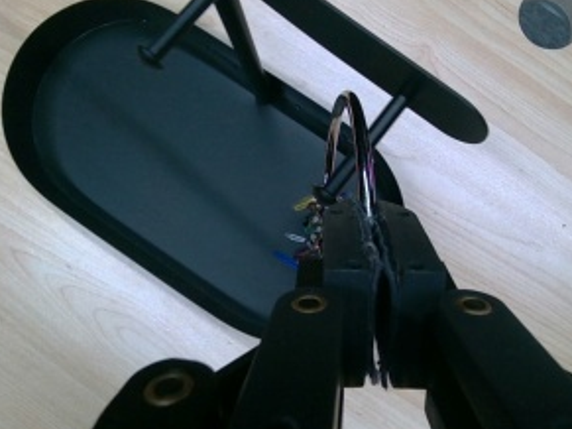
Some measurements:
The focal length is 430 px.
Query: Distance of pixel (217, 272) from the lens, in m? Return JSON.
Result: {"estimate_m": 0.316}
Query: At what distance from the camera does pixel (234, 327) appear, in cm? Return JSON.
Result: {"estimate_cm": 30.2}
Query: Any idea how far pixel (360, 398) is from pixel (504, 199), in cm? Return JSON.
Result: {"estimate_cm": 17.9}
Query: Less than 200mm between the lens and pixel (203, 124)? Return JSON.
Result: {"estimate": false}
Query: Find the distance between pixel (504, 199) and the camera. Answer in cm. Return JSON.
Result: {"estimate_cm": 30.2}
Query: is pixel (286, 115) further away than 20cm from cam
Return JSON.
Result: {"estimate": true}
